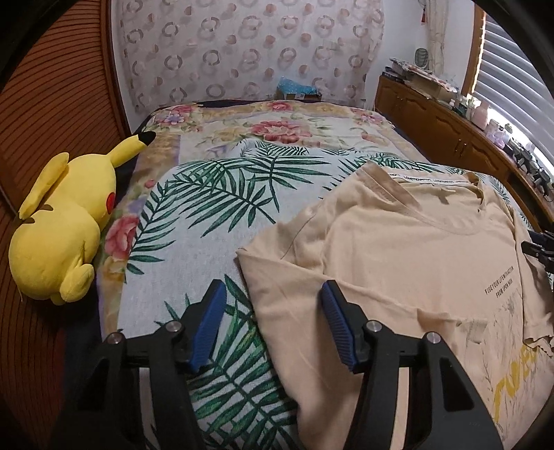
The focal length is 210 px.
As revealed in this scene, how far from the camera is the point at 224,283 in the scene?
0.419ft

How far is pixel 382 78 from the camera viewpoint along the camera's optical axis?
4.909 ft

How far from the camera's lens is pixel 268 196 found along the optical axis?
0.178 meters

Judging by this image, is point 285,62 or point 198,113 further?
point 285,62

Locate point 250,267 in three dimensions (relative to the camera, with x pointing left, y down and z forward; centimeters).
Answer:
(1.5, 2.2, 12.8)

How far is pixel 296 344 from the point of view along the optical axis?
99 millimetres

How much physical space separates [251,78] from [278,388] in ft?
6.310

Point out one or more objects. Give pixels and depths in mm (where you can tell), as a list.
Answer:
- slatted wooden door (52, 104)
- leaf-print cover (215, 215): 163 mm
- beige T-shirt (398, 263): 136 mm
- yellow plush toy (62, 222)

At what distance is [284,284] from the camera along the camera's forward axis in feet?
0.395

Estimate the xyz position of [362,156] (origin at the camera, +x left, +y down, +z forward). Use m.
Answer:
(-0.106, -0.089, 0.232)

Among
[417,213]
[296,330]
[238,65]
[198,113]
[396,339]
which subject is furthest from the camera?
[238,65]

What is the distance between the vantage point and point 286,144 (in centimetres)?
76.5

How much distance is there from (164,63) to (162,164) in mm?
1348

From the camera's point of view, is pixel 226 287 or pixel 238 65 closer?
pixel 226 287

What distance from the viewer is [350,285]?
121 mm

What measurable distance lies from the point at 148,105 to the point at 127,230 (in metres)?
1.655

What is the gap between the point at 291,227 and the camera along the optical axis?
0.464ft

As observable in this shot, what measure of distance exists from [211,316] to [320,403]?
70mm
